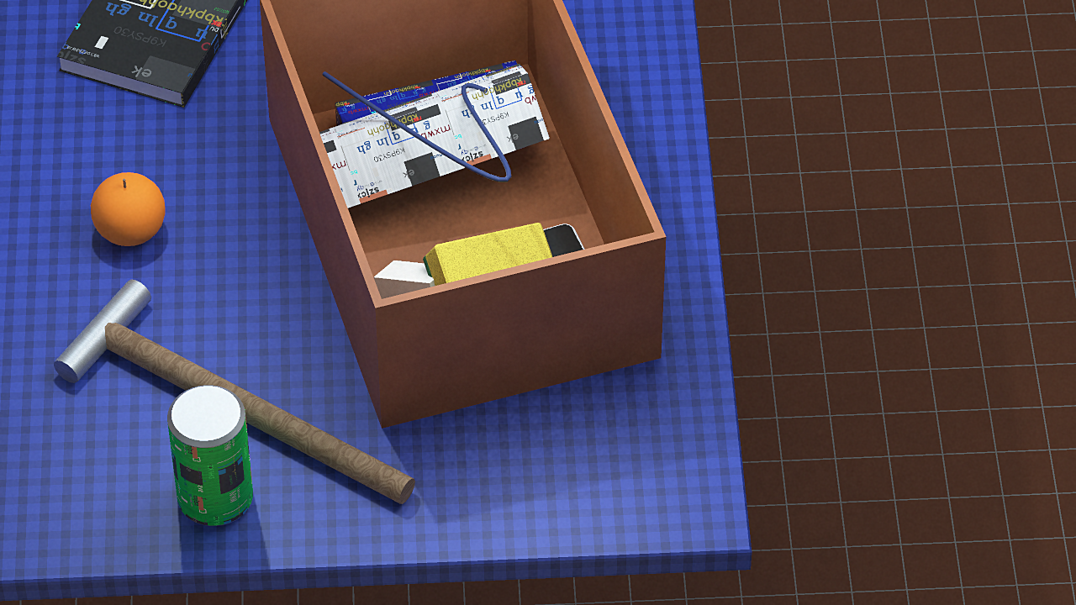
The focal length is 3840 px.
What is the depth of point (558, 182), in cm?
355.9
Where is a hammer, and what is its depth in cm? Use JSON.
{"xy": [194, 376], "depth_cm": 339.0}
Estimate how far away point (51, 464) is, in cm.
336.0
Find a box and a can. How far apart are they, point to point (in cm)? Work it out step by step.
Box: at (443, 120), depth ≈ 347.2 cm
Can: at (210, 455), depth ≈ 323.4 cm
Gap in the image plane ≈ 34.9 cm
Depth gap = 347.2 − 323.4 = 23.8 cm
Distance = √(gap in the image plane² + depth gap²) = √(34.9² + 23.8²) = 42.2 cm
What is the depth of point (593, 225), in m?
3.526
